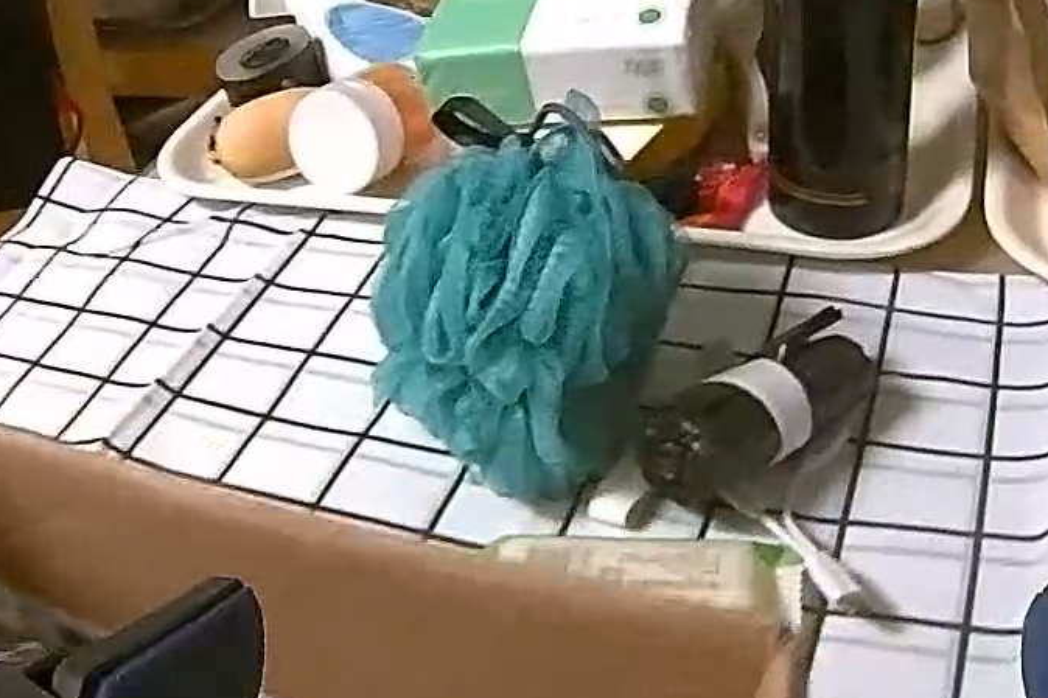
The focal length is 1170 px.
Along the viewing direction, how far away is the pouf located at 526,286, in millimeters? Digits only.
369
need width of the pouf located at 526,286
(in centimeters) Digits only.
10.1
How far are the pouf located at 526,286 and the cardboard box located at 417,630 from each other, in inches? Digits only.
7.4
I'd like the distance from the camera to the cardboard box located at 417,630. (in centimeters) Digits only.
19.2
